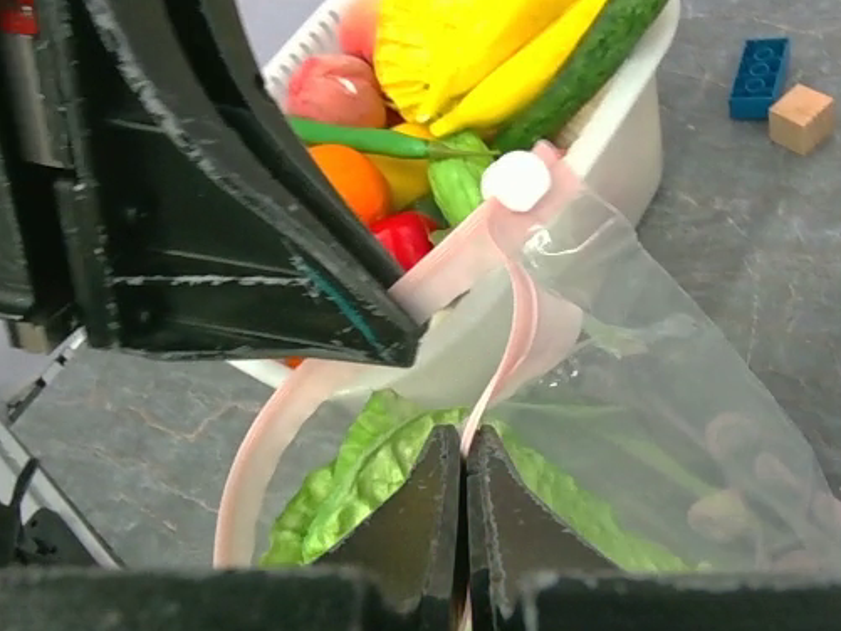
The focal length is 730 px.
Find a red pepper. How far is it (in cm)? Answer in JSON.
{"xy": [405, 230], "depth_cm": 43.0}
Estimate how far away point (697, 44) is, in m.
0.595
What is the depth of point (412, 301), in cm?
20.1
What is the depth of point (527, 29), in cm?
43.9
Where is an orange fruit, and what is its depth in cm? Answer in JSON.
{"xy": [365, 178], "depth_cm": 44.6}
